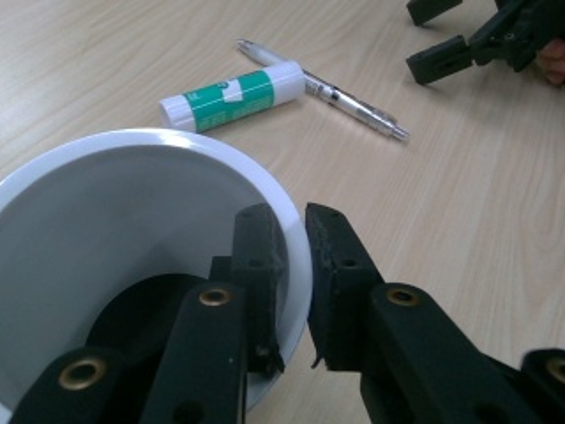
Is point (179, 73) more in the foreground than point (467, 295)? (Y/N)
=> N
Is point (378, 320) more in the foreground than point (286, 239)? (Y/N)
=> Y
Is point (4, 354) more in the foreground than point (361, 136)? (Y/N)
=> Y
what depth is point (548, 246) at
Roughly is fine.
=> ~9 in
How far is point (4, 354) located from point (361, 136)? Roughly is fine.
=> ~9 in
